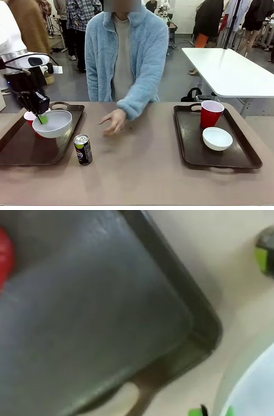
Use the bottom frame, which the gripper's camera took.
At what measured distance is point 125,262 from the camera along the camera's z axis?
31.2 centimetres

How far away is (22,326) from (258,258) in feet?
0.744

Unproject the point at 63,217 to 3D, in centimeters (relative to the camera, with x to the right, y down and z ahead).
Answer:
(-6.4, -8.0, 29.0)

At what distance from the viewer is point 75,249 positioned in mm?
301

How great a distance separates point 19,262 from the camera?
298mm

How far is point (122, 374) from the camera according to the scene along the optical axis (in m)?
0.346

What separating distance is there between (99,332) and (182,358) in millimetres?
82

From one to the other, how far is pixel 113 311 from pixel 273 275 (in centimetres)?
14.7

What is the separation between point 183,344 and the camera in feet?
1.111

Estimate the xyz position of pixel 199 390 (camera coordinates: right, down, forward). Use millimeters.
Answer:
(65, 82, 363)

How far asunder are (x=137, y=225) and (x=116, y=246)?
27 millimetres

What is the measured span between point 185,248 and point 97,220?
84 mm

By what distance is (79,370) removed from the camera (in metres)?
0.340

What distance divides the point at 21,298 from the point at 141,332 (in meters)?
0.116

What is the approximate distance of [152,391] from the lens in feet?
1.103

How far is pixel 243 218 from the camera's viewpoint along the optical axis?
31.4 cm

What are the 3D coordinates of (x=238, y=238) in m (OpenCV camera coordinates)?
(0.095, -0.070, 0.318)

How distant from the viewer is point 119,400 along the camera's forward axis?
1.154 ft
